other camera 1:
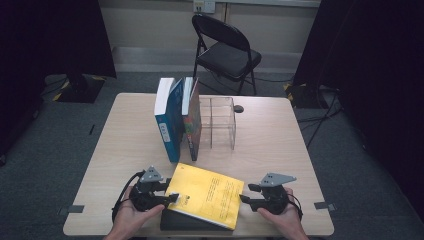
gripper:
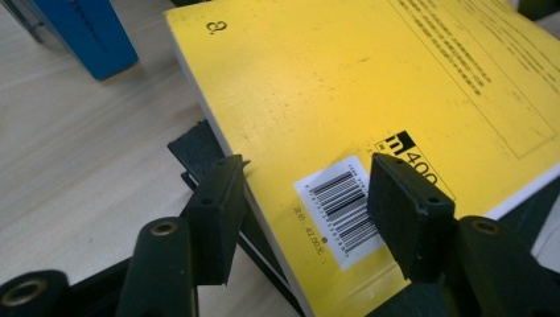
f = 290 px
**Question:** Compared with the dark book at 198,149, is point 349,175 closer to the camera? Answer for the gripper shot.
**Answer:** yes

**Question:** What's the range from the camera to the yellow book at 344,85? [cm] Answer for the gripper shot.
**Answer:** 12.6

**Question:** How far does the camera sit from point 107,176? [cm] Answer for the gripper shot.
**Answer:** 14.8

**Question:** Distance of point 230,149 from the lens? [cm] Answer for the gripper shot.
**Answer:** 10.1

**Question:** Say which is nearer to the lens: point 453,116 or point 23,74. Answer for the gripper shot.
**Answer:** point 453,116

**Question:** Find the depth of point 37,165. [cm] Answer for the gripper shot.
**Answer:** 14.4

